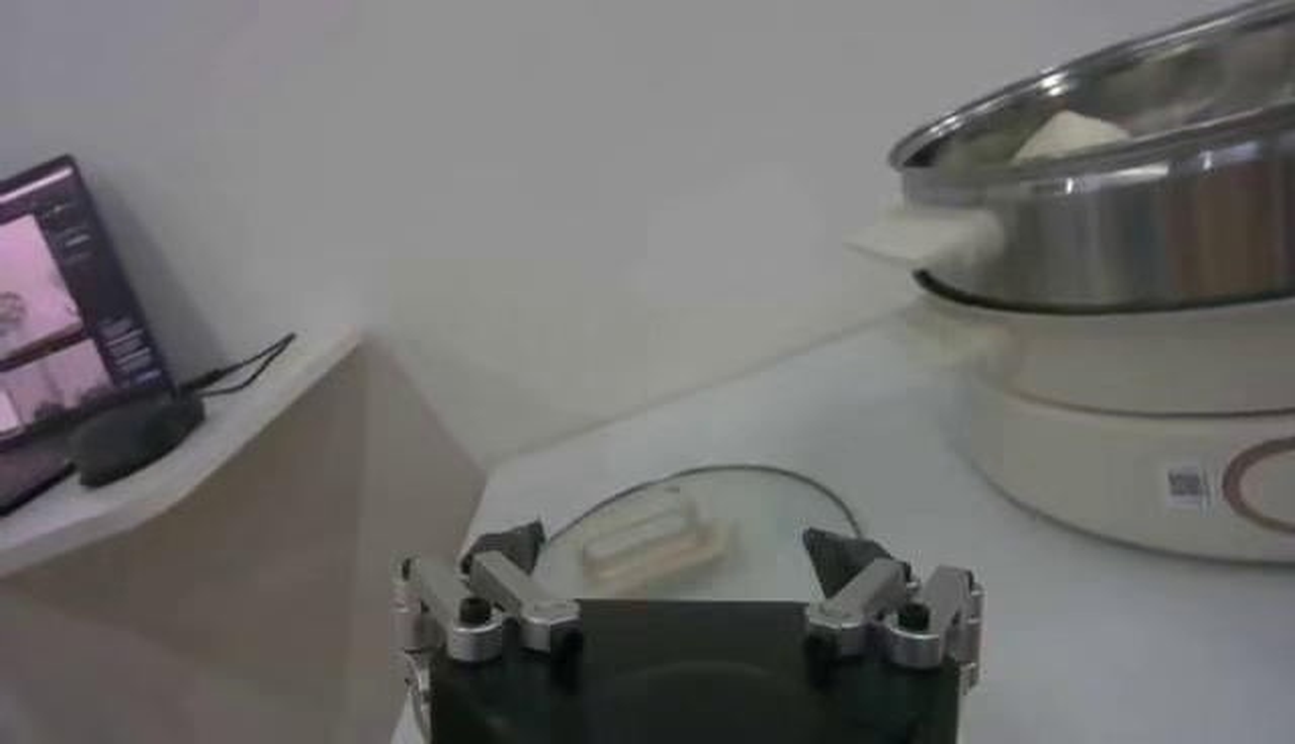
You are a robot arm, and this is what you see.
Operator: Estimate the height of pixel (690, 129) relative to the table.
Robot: 25.8 centimetres.
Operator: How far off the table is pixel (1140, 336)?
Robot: 13.9 centimetres.
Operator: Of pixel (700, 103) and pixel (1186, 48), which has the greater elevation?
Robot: Pixel (700, 103).
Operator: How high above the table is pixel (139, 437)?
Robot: 22.0 centimetres.
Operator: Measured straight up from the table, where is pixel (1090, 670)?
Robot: 0.0 centimetres.
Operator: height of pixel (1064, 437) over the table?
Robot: 7.5 centimetres.
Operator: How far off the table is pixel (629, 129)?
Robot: 27.9 centimetres.
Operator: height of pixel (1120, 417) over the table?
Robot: 9.3 centimetres.
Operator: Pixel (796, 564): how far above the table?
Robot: 0.0 centimetres.
